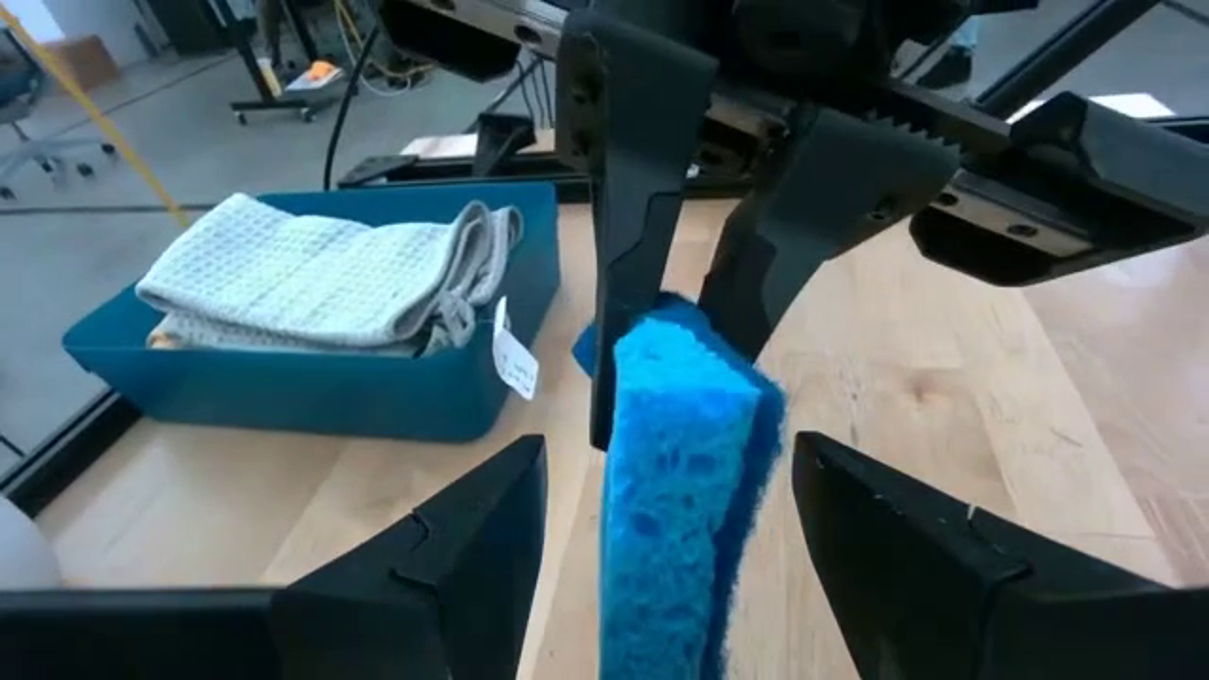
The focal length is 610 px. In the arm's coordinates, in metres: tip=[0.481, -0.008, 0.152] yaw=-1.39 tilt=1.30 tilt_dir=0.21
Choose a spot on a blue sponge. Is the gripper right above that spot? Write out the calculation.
Blue sponge: at (699, 414)
Going straight down, the gripper lands at: (665, 453)
Gap right in the image ≈ 0.004 m
Gap up in the image ≈ -0.023 m, after correcting for the viewing angle (in raw pixels, the point is above the landing spot)
Image right, in the arm's axes = (cos(yaw), sin(yaw)) = (cos(-1.39), sin(-1.39)) = (0.180, -0.984)
Image up, in the arm's axes = (-sin(yaw), cos(yaw)) = (0.984, 0.180)
Move = gap right · image right + gap up · image up = 0.004 · (0.180, -0.984) + (-0.023) · (0.984, 0.180) = (-0.022, -0.008) m
Goal = tip + move = (0.481, -0.008) + (-0.022, -0.008) = (0.459, -0.016) m
Length of the move = √((-0.022)² + (-0.008)²) = 0.023 m
Lined up (within 0.02 m)? 0.023 ≥ 0.02, so no
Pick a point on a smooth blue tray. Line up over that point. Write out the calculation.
Smooth blue tray: at (363, 395)
Going straight down, the gripper lands at: (665, 453)
Gap right in the image ≈ -0.150 m
Gap up in the image ≈ 0.160 m
Image right, in the arm's axes = (cos(yaw), sin(yaw)) = (cos(-1.39), sin(-1.39)) = (0.180, -0.984)
Image up, in the arm's axes = (-sin(yaw), cos(yaw)) = (0.984, 0.180)
Move = gap right · image right + gap up · image up = -0.150 · (0.180, -0.984) + 0.160 · (0.984, 0.180) = (0.130, 0.176) m
Goal = tip + move = (0.481, -0.008) + (0.130, 0.176) = (0.611, 0.168) m
Length of the move = √(0.130² + 0.176²) = 0.219 m
Already lined up (within 0.02 m)? 0.219 ≥ 0.02, so no
